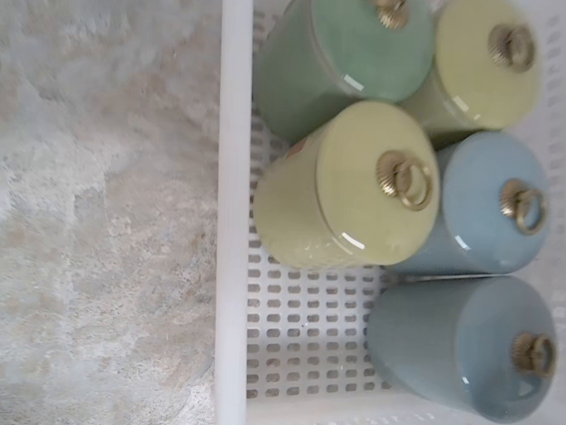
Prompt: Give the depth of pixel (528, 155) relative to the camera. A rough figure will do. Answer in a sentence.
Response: That's 10 inches.

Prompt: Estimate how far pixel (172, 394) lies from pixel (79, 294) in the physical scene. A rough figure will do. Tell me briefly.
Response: Just about 3 inches.

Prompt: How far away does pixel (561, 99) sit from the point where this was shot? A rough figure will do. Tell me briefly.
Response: About 12 inches from the camera.

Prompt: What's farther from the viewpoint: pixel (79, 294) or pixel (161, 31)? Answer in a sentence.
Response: It would be pixel (161, 31).

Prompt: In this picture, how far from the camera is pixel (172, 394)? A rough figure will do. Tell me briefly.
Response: Depth: 9 inches.

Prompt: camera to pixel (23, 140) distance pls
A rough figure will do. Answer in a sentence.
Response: Pixel (23, 140) sits about 9 inches away.

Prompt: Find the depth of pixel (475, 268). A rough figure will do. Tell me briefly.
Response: 10 inches, roughly.

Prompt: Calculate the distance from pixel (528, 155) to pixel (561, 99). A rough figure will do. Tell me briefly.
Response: Close to 3 inches.

